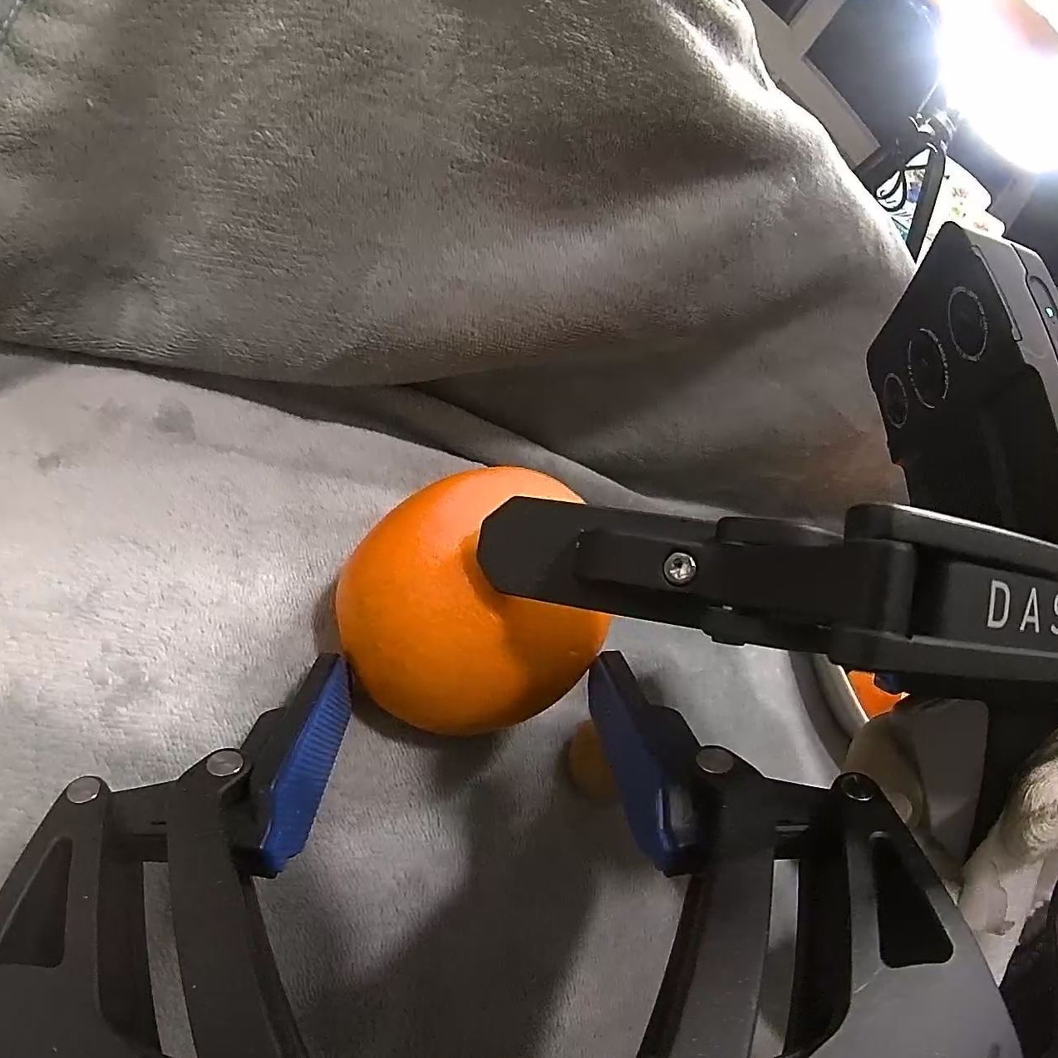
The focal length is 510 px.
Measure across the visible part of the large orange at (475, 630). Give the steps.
Physical span ≈ 5.8 cm
Opposite edges: (440, 480), (498, 728)
Apparent span = sqrt((498 - 440)^2 + (728 - 480)^2) = 255 px
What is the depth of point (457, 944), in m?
0.09
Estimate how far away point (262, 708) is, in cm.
11.1
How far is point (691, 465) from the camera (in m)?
0.24
